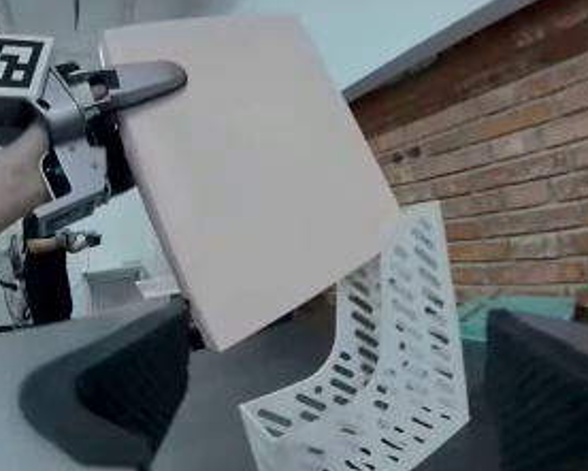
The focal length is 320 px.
For this photo, is the point at (182,205) or the file holder at (373,397) closer to the camera?
the point at (182,205)
How far does the camera sit from the folder at (254,192)?
11.7 in
what's the real distance the file holder at (373,397) to the folder at (254,192)
9.7 in
quick q: the point at (320,43) under 60 in from the cam?
yes
What's the camera depth reading for the point at (139,267)?
189.3 in
Give the depth of the point at (107,20) relative to the camera.
103.3 in
Is the point at (82,310) less than 130 in out from the lens?
no
What distance is there between the point at (482,71) and the point at (139,267)?
201.3 in
